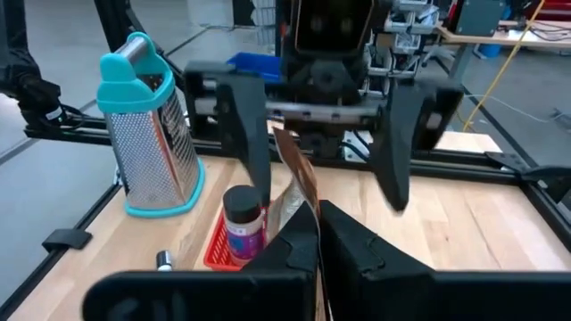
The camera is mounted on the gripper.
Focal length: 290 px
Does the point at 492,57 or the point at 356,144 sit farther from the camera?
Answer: the point at 492,57
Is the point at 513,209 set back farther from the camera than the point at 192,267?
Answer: yep
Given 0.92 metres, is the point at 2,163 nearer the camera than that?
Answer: nope
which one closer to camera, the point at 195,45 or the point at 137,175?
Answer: the point at 137,175
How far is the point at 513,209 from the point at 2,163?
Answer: ~2.587 metres
